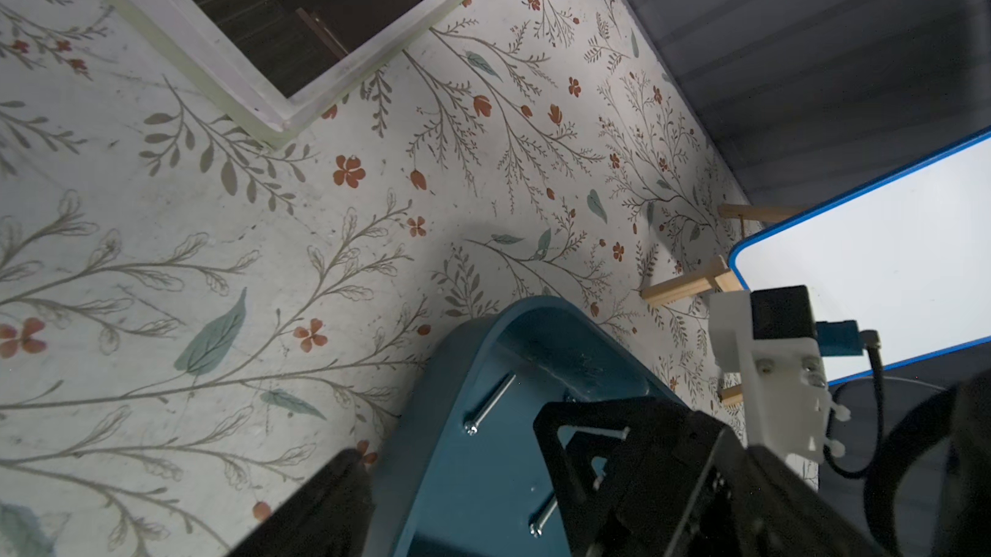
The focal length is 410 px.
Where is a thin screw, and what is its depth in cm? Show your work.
Location: (497, 394)
Endpoints: (466, 432), (515, 377)
Size in the image = sqrt((515 - 466)^2 + (432 - 377)^2) = 74 px
Actual size: about 4.3 cm
Distance = focal length * actual size / size in the image = 410 * 4.3 / 74 = 23.8 cm
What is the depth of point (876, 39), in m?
0.424
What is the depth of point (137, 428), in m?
0.151
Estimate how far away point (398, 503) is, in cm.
16.1
